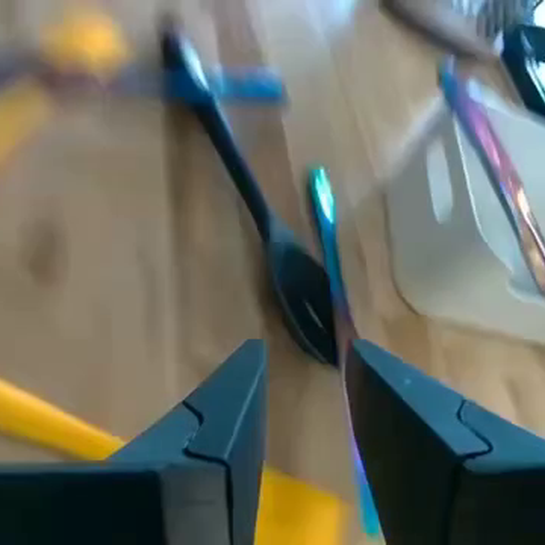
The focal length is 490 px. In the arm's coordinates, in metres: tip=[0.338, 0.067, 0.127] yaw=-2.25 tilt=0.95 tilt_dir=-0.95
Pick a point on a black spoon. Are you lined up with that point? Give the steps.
Black spoon: at (273, 259)
Where the gripper would land if it went straight down: (181, 461)
Error right in the image ~ 0.040 m
Error up in the image ~ 0.110 m
Image right, in the arm's axes = (cos(yaw), sin(yaw)) = (cos(-2.25), sin(-2.25)) = (-0.628, -0.778)
Image up, in the arm's axes = (-sin(yaw), cos(yaw)) = (0.778, -0.628)
Move = error right * image right + error up * image up = 0.040 * (-0.628, -0.778) + 0.110 * (0.778, -0.628) = (0.060, -0.100) m
Target = tip + move = (0.338, 0.067) + (0.060, -0.100) = (0.398, -0.033) m
Distance to move = sqrt(0.060**2 + (-0.100)**2) = 0.117 m
Lined up (within 0.02 m)? 0.117 >= 0.02, so no
